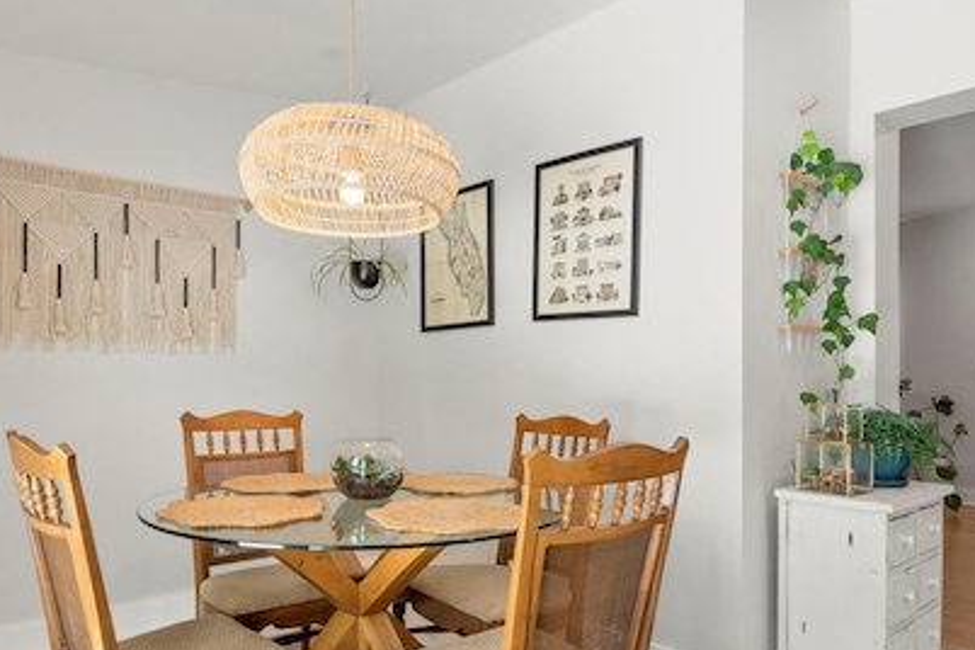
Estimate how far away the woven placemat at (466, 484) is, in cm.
232.5
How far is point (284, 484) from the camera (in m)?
2.295
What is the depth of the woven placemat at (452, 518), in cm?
181.1
